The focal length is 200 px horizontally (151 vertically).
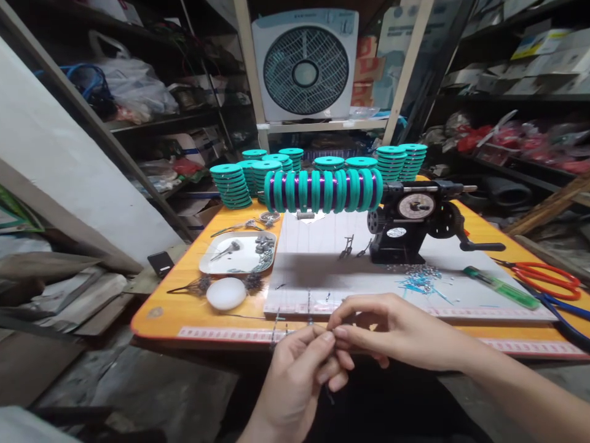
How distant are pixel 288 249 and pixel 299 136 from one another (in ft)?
2.84

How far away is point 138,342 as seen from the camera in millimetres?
281

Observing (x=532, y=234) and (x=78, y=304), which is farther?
(x=532, y=234)

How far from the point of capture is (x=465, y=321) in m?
0.26

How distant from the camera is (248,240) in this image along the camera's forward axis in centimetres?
42.9

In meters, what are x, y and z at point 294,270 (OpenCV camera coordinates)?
(-0.002, 0.113, 0.339)

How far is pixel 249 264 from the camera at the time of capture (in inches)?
14.73

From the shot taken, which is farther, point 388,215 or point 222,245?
point 222,245

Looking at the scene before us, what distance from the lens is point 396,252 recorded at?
13.55 inches

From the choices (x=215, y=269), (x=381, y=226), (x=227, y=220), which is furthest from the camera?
(x=227, y=220)

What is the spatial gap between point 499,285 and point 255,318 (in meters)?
0.37

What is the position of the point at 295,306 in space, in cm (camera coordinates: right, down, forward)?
(0.0, 16.0, 28.0)

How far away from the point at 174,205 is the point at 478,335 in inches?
60.13

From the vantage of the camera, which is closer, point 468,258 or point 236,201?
point 468,258

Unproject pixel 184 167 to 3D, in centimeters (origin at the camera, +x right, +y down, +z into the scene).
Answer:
(-66.2, -43.0, 116.8)

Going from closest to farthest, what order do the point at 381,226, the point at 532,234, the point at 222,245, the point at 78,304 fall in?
the point at 381,226, the point at 222,245, the point at 78,304, the point at 532,234

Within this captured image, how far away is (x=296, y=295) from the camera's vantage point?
296 mm

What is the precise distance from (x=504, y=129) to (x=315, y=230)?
1457 millimetres

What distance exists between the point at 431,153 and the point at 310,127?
1.56m

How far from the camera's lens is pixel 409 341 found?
0.575 ft

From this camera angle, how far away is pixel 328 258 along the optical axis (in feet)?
1.19

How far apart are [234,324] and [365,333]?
18.2 centimetres

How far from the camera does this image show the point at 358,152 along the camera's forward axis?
0.96 m
